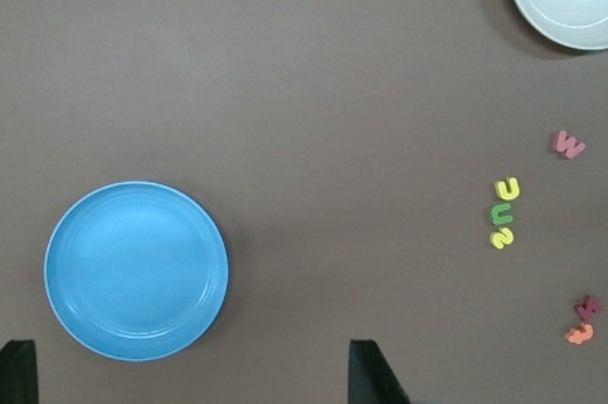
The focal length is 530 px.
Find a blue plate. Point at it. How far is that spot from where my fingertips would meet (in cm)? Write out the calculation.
Where the fingertips would meet: pixel (195, 350), depth ≈ 16.4 cm
Blue plate: pixel (137, 254), depth ≈ 59.0 cm
Forward = object depth - fingertip depth = 59.0 - 16.4 = 42.6 cm
Right of the fingertips ≈ -9.1 cm
Down from the fingertips ≈ 5.4 cm
Distance = sqrt(forward^2 + right^2 + down^2) = sqrt(42.6^2 + (-9.1)^2 + 5.4^2) = 43.9 cm
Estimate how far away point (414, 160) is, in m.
0.605
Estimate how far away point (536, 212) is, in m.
0.615
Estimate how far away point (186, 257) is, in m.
0.592
